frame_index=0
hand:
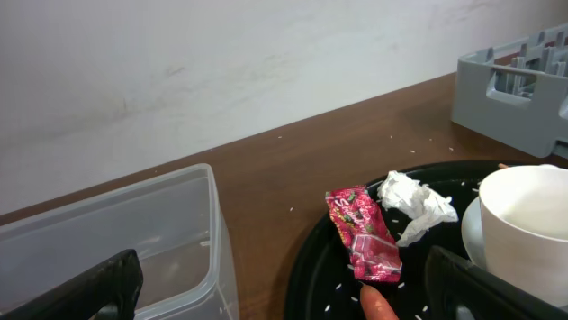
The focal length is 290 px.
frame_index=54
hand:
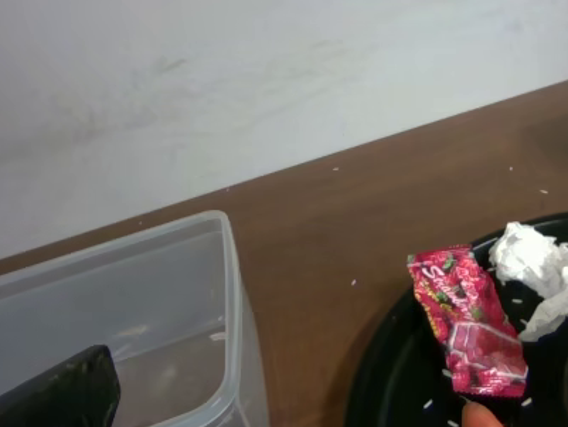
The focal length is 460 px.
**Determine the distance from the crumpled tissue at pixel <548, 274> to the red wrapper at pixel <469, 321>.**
6.5 cm

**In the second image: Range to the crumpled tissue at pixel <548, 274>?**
29.5 cm

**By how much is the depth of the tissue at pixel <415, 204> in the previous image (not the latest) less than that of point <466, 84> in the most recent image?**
29.8 cm

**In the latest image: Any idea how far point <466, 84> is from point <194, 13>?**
36.7 cm

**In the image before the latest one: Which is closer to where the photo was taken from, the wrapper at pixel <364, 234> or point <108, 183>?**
the wrapper at pixel <364, 234>

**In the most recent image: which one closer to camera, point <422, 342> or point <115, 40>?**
point <422, 342>

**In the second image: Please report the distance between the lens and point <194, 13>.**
54.1 cm

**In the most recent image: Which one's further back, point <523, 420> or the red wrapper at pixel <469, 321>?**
the red wrapper at pixel <469, 321>

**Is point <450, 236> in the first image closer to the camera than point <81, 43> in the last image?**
yes

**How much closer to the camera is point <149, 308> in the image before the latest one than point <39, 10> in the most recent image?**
34.4 cm

